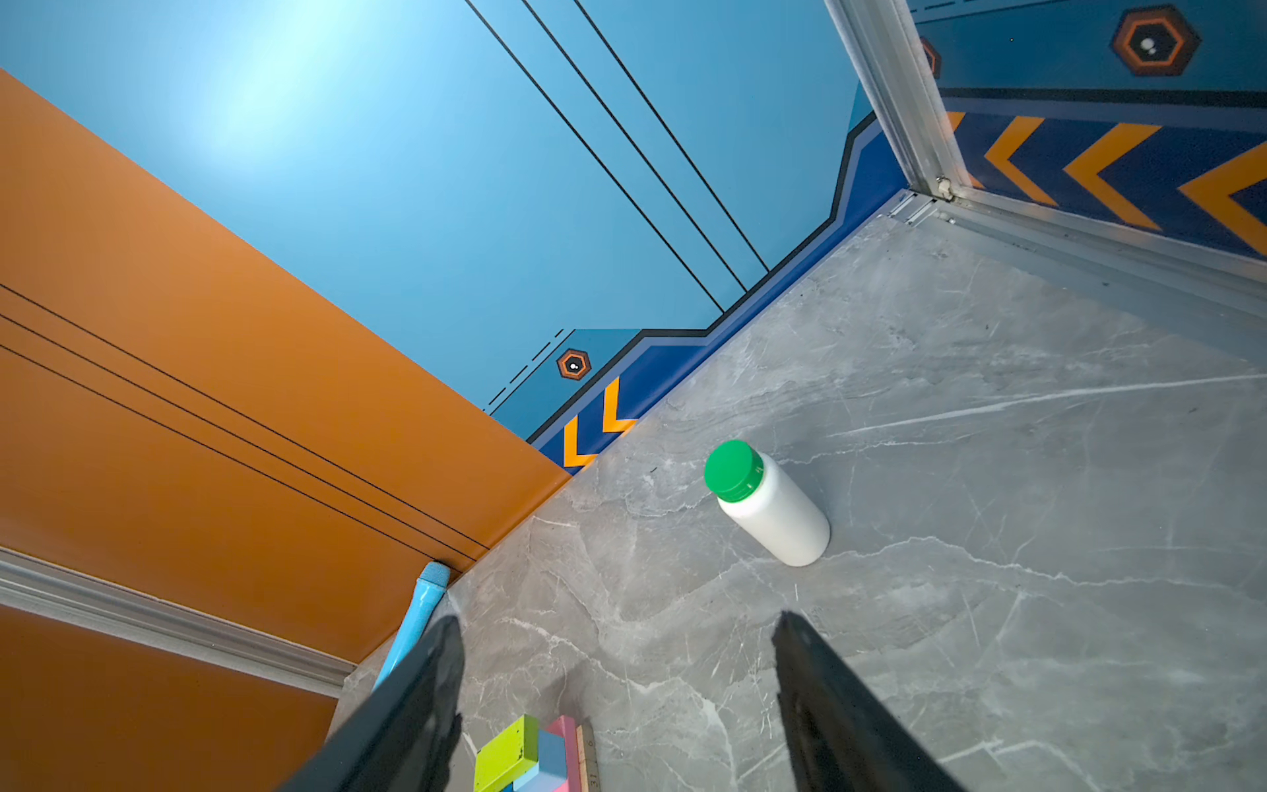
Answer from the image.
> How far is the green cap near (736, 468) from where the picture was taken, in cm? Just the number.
30.3
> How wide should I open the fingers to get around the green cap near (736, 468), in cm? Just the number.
3.8
